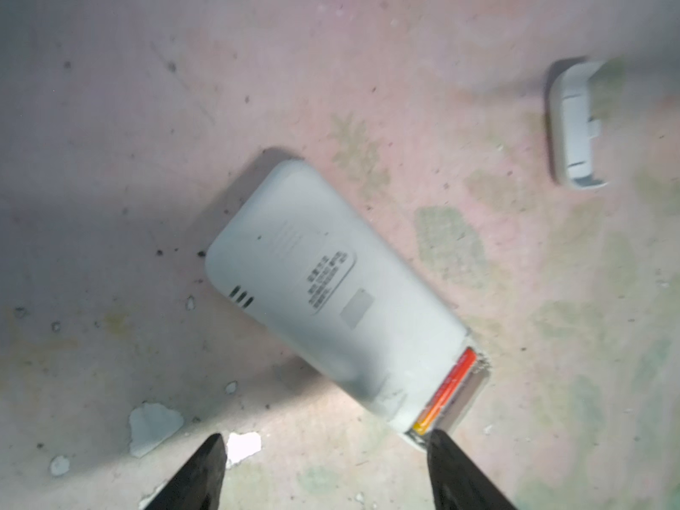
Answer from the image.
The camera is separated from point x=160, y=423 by 10.3cm.
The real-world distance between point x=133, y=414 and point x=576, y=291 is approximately 22.8cm.
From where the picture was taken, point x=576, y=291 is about 17.1cm away.
